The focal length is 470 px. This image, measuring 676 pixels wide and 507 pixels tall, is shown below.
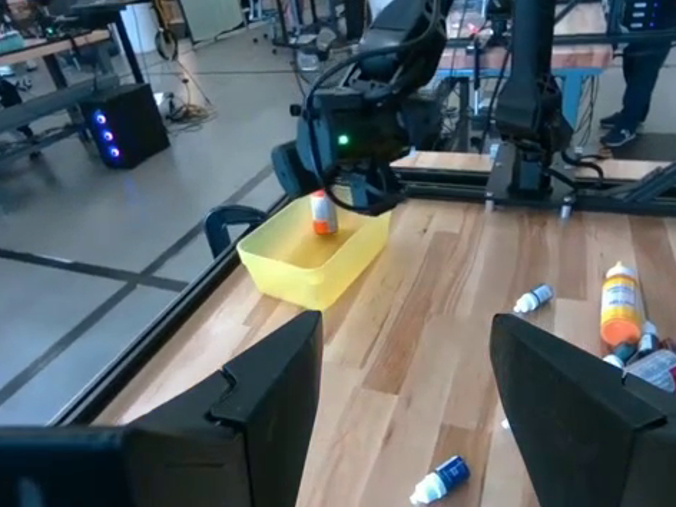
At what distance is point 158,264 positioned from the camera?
2.317 meters

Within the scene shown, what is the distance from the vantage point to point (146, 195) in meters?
3.026

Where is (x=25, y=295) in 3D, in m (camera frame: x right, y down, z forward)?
(-1.431, 0.195, 2.225)

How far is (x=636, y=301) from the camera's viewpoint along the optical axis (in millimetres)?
445

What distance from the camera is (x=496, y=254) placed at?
0.595m

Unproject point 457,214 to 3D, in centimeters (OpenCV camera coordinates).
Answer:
(18.2, -5.9, 69.1)

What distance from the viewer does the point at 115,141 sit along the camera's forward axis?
3.332 metres

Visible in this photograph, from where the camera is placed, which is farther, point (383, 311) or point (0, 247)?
point (0, 247)

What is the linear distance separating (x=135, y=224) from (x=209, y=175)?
2.137 ft

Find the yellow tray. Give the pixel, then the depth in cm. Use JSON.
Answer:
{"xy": [317, 252], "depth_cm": 65.3}

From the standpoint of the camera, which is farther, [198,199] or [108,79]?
[108,79]

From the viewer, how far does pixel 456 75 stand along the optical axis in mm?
1635

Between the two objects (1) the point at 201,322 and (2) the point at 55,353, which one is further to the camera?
(2) the point at 55,353

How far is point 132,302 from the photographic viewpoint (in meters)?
2.063

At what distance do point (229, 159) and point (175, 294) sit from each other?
152.7 centimetres

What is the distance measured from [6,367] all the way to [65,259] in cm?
75.8

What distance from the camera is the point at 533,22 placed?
0.543m

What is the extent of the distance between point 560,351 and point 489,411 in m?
0.357
